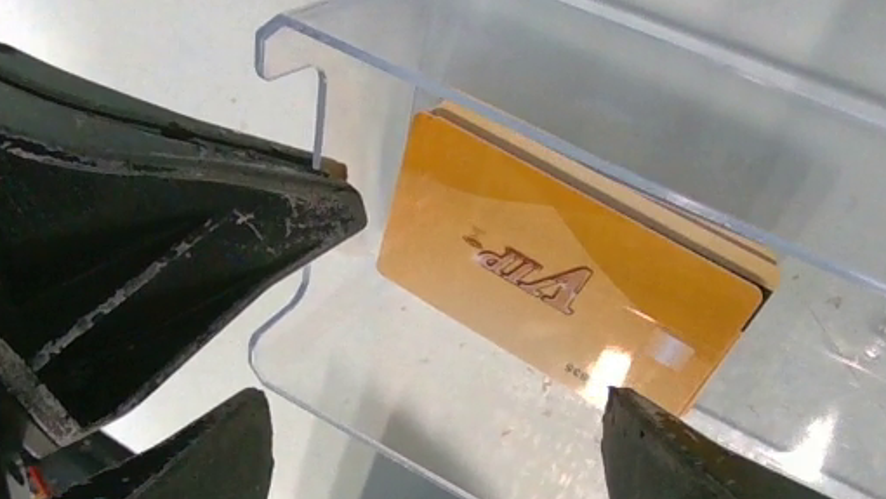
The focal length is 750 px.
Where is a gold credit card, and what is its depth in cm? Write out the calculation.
Position in the image: (558, 261)
Opposite edges: (394, 193), (730, 348)
Size in the image = √((730 - 394)² + (348 - 193)²) = 370 px
Real size ≈ 8.9 cm
Depth = focal length · real size / size in the image = 750 · 8.9 / 370 = 18.0 cm
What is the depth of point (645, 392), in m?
0.186
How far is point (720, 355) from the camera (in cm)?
17.0
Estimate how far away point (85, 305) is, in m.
0.142
